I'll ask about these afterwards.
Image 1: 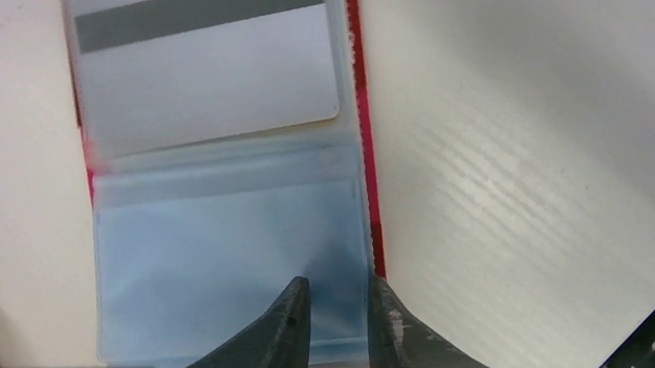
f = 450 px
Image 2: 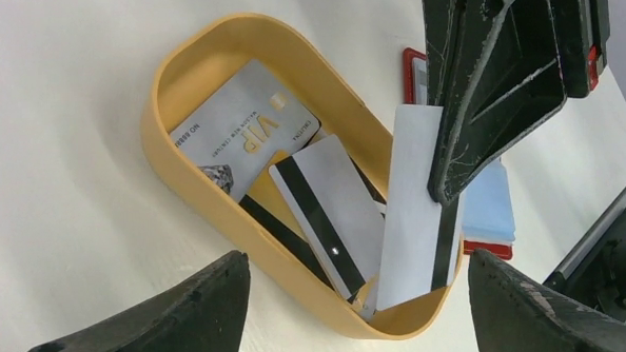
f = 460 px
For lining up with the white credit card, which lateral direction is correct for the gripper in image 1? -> left
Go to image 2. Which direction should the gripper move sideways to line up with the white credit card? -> right
